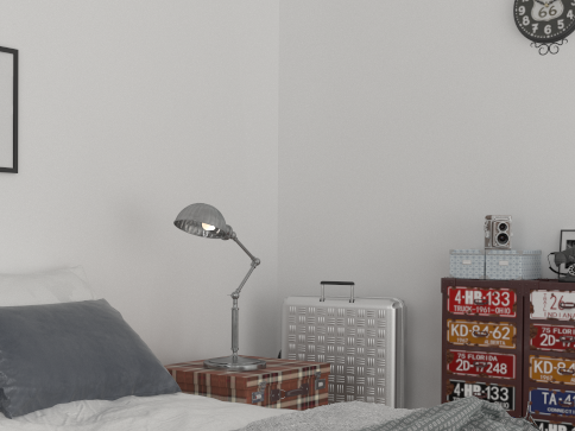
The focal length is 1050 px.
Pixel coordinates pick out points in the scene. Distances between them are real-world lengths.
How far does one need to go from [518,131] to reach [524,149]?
9cm

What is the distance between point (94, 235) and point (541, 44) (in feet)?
7.16

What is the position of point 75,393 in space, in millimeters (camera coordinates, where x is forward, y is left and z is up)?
(3383, 693, -583)

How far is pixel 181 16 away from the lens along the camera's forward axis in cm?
498

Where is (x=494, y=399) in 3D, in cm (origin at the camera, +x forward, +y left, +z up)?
(468, -90, -81)

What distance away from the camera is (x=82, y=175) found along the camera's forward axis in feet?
14.5

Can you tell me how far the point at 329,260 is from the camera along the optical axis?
18.0 ft

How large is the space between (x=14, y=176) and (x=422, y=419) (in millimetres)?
1926

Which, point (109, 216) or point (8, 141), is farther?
point (109, 216)

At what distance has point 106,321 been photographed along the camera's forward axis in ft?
12.2

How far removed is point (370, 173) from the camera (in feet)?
17.6

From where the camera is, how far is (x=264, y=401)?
4.28m

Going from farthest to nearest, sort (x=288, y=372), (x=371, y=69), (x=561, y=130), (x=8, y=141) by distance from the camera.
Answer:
(x=371, y=69), (x=561, y=130), (x=288, y=372), (x=8, y=141)

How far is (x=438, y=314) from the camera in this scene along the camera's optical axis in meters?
5.14

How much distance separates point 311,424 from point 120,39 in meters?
2.28

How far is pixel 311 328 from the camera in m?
5.15

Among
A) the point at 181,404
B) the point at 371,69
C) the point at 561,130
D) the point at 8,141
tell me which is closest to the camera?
the point at 181,404

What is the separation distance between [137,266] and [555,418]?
1912 mm

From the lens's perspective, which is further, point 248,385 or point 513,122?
point 513,122

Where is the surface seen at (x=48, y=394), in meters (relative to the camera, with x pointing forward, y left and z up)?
(3.28, 0.76, -0.57)

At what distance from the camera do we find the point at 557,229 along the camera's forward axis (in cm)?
485

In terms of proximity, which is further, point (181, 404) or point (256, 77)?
point (256, 77)

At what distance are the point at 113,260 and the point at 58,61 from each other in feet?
2.93
